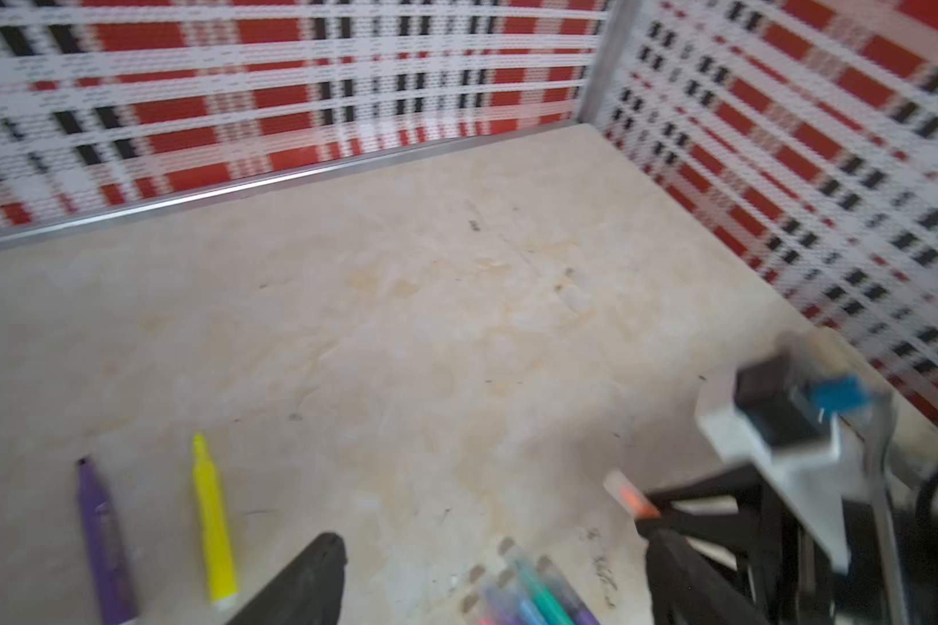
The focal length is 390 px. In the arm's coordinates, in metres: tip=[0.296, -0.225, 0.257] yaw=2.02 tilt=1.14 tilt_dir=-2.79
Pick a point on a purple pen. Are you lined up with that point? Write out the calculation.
Purple pen: pixel (113, 583)
Going straight down, the gripper lands at: (428, 623)
Offset right in the picture ≈ -0.202 m
Offset up in the picture ≈ 0.018 m
Picture right, in the arm's axes = (cos(yaw), sin(yaw)) = (cos(2.02), sin(2.02)) = (-0.434, 0.901)
Picture up, in the arm's axes = (-sin(yaw), cos(yaw)) = (-0.901, -0.434)
Move = offset right * picture right + offset up * picture up = -0.202 * (-0.434, 0.901) + 0.018 * (-0.901, -0.434) = (0.071, -0.190) m
Target = tip + move = (0.296, -0.225) + (0.071, -0.190) = (0.367, -0.415) m
Distance to move = sqrt(0.071^2 + (-0.190)^2) = 0.203 m
Lined up (within 0.02 m)? 0.203 >= 0.02, so no
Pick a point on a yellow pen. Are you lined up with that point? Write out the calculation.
Yellow pen: pixel (205, 473)
Going straight down, the gripper lands at: (428, 623)
Offset right in the picture ≈ -0.177 m
Offset up in the picture ≈ 0.086 m
Picture right, in the arm's axes = (cos(yaw), sin(yaw)) = (cos(2.02), sin(2.02)) = (-0.434, 0.901)
Picture up, in the arm's axes = (-sin(yaw), cos(yaw)) = (-0.901, -0.434)
Move = offset right * picture right + offset up * picture up = -0.177 * (-0.434, 0.901) + 0.086 * (-0.901, -0.434) = (-0.001, -0.197) m
Target = tip + move = (0.296, -0.225) + (-0.001, -0.197) = (0.295, -0.422) m
Distance to move = sqrt((-0.001)^2 + (-0.197)^2) = 0.197 m
Lined up (within 0.02 m)? 0.197 >= 0.02, so no
